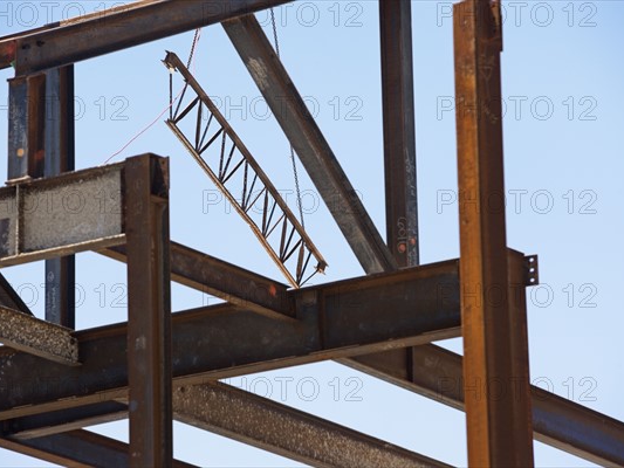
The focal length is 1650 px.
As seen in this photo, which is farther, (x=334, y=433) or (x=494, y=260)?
(x=334, y=433)

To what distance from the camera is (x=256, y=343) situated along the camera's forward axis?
15.8 meters

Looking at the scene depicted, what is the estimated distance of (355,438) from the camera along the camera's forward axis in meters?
18.8

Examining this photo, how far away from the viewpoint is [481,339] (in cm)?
1232

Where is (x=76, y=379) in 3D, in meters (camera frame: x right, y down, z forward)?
(-2.34, 1.45, 16.46)

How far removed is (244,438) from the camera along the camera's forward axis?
705 inches

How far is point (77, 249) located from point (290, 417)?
232 inches

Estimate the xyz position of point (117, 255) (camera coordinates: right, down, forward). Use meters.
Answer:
(-1.69, 0.19, 14.43)

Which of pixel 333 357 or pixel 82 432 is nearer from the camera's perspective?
pixel 333 357

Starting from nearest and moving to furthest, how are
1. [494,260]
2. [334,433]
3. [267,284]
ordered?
[494,260] < [267,284] < [334,433]

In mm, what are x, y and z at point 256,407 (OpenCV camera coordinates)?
(-599, 1891, 18002)

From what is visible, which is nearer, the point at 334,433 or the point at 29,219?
the point at 29,219

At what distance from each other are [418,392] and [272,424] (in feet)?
7.70

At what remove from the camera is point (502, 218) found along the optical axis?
1259 cm

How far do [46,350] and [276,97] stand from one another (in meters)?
3.31

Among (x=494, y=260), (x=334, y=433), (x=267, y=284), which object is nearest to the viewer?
(x=494, y=260)

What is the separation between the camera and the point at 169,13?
14.6 meters

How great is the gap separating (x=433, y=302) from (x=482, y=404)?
245 cm

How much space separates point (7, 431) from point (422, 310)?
18.5 ft

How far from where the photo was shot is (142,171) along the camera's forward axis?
1264cm

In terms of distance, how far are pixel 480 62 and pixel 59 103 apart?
5.76 metres

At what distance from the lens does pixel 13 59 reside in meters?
14.3

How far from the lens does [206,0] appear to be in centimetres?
1453
